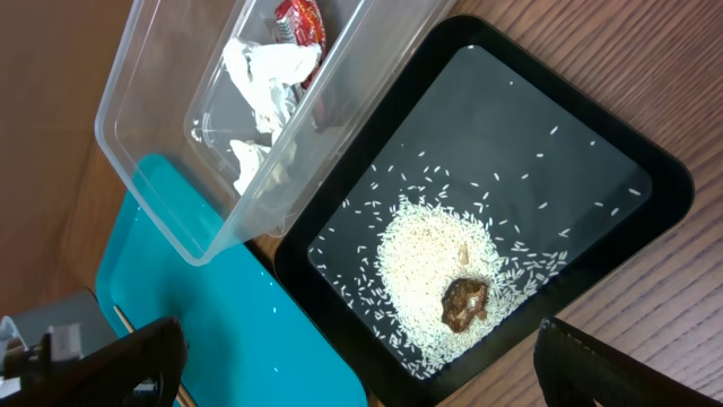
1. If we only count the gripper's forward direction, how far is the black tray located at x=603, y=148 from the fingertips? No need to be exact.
In the gripper's forward direction, the gap from the tips to the black tray measures 17 centimeters.
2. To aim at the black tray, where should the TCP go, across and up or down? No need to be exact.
The planar move that aligns the end effector with the black tray is 16 centimeters to the right and 0 centimeters up.
